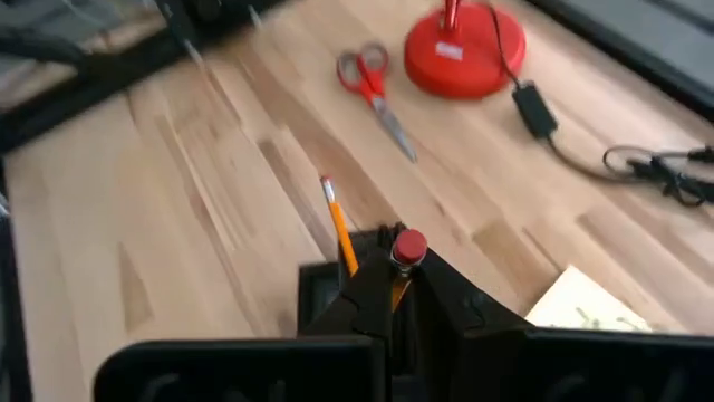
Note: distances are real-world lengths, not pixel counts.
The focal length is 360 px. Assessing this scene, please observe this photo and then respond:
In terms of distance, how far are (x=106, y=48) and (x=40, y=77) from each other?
0.11 m

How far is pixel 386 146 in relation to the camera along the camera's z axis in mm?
427

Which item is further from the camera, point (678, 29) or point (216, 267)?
point (678, 29)

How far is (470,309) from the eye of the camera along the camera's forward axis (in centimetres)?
6.8

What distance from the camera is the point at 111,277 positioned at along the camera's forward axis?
15.95 inches

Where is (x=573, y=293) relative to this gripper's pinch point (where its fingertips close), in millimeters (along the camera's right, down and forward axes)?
(173, 61, 206)

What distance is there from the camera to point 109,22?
2.054 feet

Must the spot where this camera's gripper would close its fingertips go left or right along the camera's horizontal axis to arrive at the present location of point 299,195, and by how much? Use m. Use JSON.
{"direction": "left", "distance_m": 0.085}

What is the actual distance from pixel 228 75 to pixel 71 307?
1.149 ft

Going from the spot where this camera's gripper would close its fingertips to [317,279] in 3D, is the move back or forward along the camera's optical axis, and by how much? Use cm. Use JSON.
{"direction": "forward", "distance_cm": 21.7}

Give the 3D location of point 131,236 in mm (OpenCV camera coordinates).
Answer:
(-277, 41, 426)

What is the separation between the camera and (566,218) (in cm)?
35.8

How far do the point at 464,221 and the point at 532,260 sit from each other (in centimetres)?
7.3

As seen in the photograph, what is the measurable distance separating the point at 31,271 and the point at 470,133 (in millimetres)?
542

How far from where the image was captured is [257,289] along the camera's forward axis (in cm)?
37.3

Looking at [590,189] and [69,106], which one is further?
[69,106]

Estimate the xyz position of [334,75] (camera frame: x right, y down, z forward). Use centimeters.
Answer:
(-4.1, -17.2, 49.3)

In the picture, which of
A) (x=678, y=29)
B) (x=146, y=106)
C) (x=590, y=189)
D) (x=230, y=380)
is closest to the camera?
(x=230, y=380)

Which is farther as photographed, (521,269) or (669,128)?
(669,128)

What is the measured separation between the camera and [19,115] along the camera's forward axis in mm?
527

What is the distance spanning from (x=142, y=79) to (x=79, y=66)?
0.08 meters

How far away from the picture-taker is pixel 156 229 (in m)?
0.42

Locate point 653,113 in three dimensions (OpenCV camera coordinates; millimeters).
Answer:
(316, -97, 393)

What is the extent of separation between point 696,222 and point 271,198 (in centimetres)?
42.8

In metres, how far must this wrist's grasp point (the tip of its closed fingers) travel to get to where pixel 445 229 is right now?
0.27

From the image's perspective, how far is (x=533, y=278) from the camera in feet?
1.11

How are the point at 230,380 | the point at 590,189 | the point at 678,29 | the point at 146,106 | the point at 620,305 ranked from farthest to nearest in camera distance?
the point at 146,106 > the point at 678,29 > the point at 590,189 > the point at 620,305 > the point at 230,380
